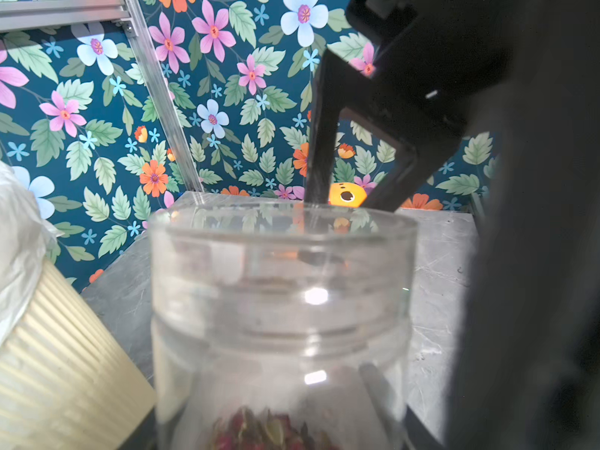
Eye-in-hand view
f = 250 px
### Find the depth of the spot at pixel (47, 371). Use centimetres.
I'd estimate 13.4 centimetres.

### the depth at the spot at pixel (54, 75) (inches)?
Estimated at 16.2 inches.

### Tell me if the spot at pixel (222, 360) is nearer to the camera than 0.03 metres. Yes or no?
No

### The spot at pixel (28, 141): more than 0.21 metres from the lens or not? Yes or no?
Yes

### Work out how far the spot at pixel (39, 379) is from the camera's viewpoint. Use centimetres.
The depth is 12.9 centimetres.

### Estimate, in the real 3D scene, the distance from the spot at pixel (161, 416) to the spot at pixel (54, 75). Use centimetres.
I get 60.0 centimetres.

